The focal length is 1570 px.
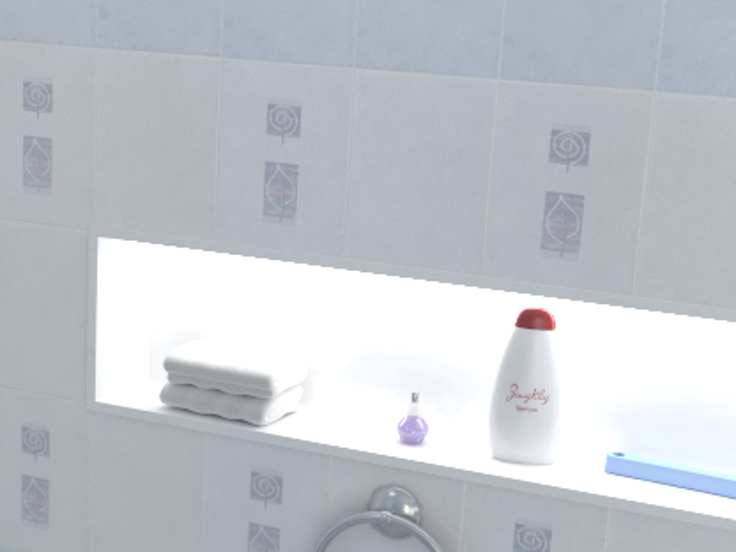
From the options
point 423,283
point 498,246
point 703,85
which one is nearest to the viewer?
point 703,85

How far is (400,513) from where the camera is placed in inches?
107

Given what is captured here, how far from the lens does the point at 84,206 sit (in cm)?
291

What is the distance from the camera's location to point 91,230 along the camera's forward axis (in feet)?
9.53

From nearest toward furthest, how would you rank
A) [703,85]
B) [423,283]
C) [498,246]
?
[703,85] < [498,246] < [423,283]

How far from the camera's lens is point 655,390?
8.98ft

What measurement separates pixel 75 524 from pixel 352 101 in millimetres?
1016

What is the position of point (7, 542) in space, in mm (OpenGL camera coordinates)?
(-725, -535, -3101)

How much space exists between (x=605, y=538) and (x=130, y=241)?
1069 mm

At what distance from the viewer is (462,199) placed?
262 cm

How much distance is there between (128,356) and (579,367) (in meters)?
0.89

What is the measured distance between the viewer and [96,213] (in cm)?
290

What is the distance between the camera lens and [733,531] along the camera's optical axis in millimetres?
2522

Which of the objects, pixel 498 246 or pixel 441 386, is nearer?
pixel 498 246

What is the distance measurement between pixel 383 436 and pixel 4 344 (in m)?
0.77

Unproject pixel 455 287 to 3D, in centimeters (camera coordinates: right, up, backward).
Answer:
(16, -2, -285)

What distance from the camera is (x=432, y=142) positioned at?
2626 mm

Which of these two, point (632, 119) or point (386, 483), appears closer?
point (632, 119)

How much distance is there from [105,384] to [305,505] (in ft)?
1.55

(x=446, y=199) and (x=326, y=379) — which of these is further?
(x=326, y=379)

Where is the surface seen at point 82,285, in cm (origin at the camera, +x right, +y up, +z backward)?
(-54, -2, -294)

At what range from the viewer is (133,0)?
280 cm

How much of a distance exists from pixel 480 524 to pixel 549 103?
723 mm
